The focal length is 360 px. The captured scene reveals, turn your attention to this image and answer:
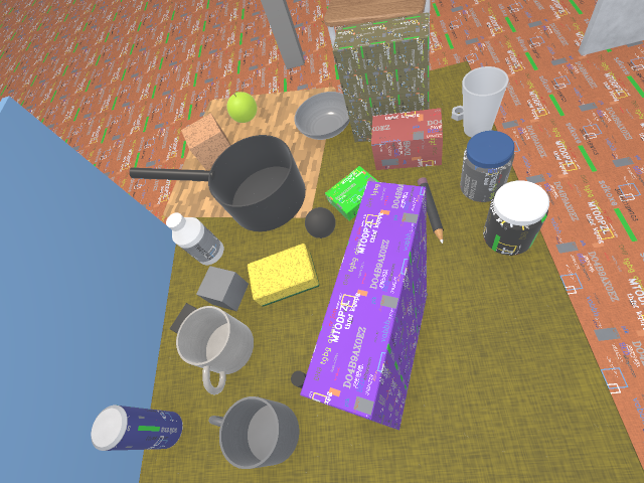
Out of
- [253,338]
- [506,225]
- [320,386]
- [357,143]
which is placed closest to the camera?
[320,386]

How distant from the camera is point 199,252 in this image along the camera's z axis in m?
0.673

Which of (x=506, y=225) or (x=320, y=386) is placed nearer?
(x=320, y=386)

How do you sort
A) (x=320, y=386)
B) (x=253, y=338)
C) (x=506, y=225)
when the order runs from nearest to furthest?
(x=320, y=386) < (x=506, y=225) < (x=253, y=338)

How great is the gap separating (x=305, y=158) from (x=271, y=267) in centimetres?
27.9

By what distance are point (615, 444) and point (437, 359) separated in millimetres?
220

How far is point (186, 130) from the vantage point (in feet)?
2.690

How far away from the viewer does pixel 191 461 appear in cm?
55.1

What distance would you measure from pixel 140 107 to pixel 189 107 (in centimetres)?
42.4

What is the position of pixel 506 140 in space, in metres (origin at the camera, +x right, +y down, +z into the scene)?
(0.284, -0.155, 0.555)

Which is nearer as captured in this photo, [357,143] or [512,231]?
[512,231]

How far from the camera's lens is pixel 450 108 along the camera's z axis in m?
0.752

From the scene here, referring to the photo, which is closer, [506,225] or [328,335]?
[328,335]

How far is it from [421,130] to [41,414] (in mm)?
957

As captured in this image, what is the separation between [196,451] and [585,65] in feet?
7.140

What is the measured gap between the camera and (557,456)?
44.6 centimetres

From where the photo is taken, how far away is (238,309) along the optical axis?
2.145ft

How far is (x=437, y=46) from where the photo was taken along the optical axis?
6.668ft

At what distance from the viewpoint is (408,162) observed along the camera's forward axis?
69.3cm

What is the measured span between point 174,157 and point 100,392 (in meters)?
1.558

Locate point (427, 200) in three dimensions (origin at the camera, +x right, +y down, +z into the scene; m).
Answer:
(0.187, -0.073, 0.643)

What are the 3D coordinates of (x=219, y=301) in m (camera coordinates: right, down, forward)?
(-0.173, 0.101, 0.612)

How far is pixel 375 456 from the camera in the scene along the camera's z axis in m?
0.494
